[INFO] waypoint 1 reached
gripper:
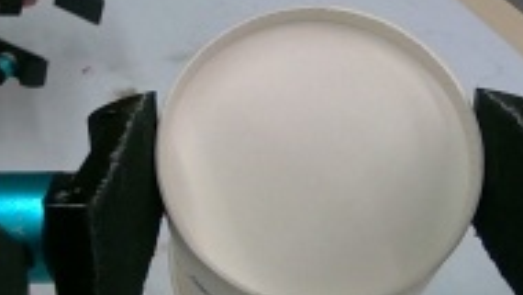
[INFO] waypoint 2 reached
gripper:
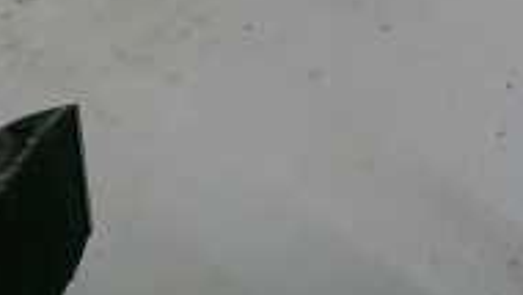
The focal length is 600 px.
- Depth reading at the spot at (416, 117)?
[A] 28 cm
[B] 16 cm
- B
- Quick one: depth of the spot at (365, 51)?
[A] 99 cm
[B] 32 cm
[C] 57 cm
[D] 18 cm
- D
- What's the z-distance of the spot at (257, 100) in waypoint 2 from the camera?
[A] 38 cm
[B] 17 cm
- B
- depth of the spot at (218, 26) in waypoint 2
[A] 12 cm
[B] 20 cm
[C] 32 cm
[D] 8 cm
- B
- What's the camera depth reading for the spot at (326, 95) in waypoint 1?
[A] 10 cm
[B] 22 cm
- A
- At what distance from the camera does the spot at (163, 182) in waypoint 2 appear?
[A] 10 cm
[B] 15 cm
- B
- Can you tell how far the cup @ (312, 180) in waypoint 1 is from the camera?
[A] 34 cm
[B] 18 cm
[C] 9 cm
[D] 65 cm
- C
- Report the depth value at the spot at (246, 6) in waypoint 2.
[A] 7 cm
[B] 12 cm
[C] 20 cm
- C
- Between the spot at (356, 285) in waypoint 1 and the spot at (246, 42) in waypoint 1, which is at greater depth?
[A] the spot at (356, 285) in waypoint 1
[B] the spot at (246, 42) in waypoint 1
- B
